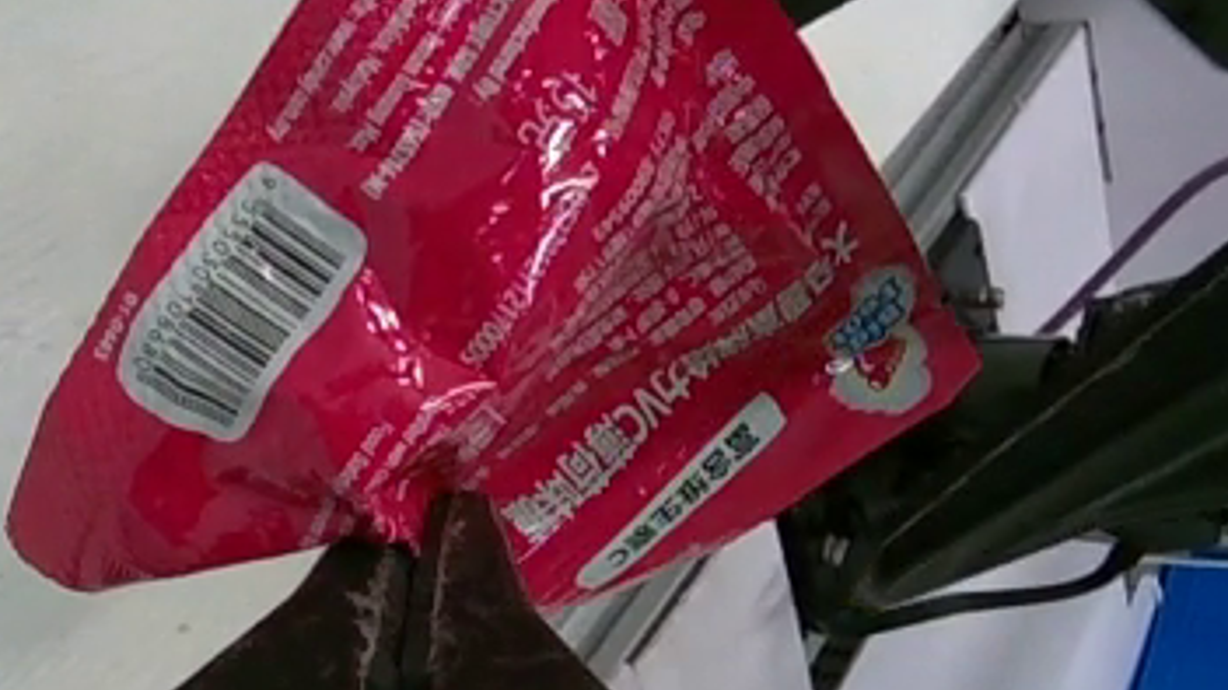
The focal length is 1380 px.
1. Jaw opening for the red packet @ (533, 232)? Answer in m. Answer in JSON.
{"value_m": 0.090}
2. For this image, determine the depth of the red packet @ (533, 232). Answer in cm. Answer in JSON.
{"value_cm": 11.7}
